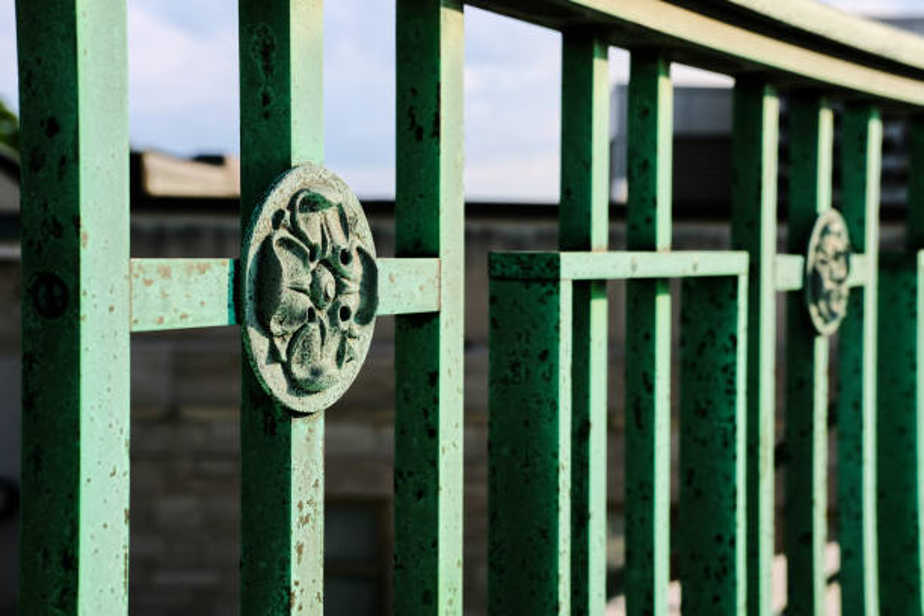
Give me the depth of the horizontal metal rail seen at (216, 292). -> The horizontal metal rail seen at (216, 292) has a depth from the camera of 82.5 cm.
